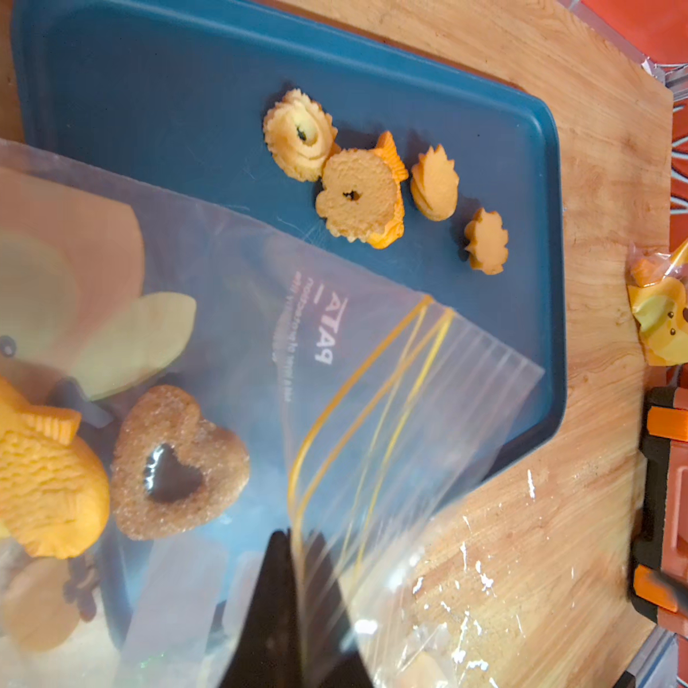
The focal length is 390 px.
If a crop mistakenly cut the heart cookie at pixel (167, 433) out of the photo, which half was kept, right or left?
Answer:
right
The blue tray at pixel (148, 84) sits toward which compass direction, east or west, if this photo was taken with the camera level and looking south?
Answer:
east
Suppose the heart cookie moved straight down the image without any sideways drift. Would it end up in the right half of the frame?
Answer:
no
